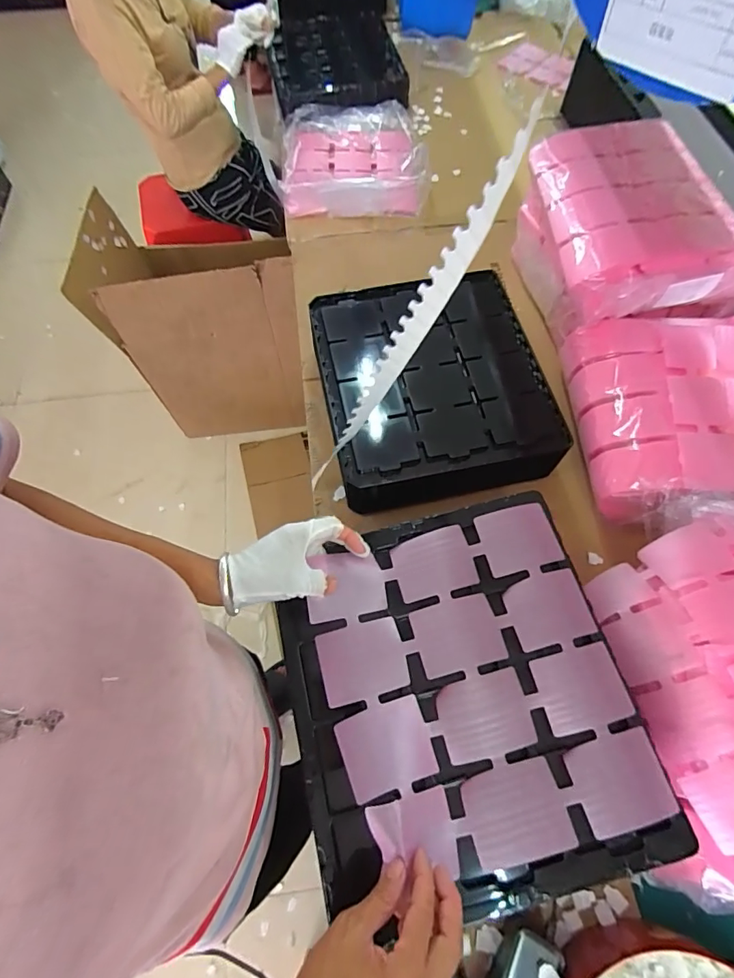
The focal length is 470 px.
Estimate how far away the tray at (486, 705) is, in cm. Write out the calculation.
Edge pixels: (398, 524), (522, 908)
Real size: about 40.8 cm
Size in pixels = sqrt((522 - 398)^2 + (908 - 524)^2) = 404 px
Distance = focal length * real size / size in pixels = 470 * 40.8 / 404 = 47.5 cm
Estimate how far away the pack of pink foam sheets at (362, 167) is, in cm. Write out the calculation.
Edge pixels: (282, 166), (428, 166)
Real size: about 35.3 cm
Size in pixels = 428 - 282 = 146 px
Distance = focal length * real size / size in pixels = 470 * 35.3 / 146 = 113.6 cm
